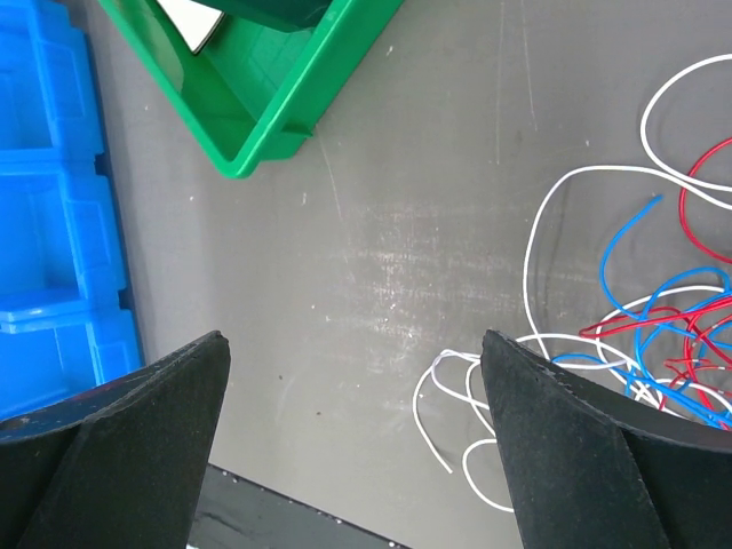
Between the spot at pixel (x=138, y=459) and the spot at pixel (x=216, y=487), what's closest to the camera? The spot at pixel (x=138, y=459).
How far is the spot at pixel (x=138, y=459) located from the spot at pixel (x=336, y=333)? That's roughly 27.3 centimetres.
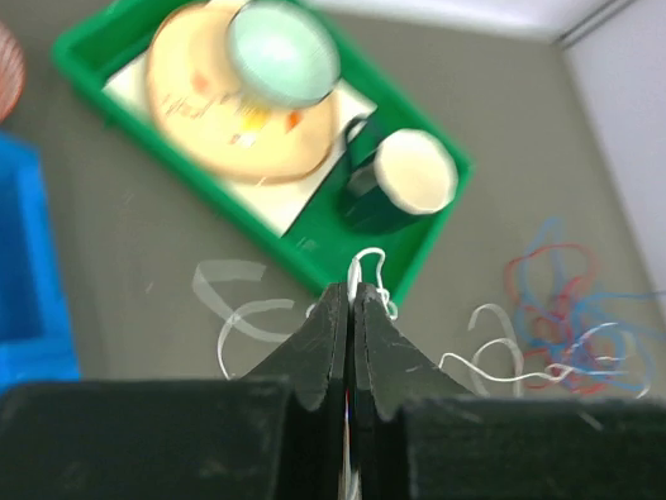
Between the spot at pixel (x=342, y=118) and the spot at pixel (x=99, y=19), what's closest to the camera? The spot at pixel (x=99, y=19).
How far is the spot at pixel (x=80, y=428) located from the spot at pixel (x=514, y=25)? That's roughly 91.6 centimetres.
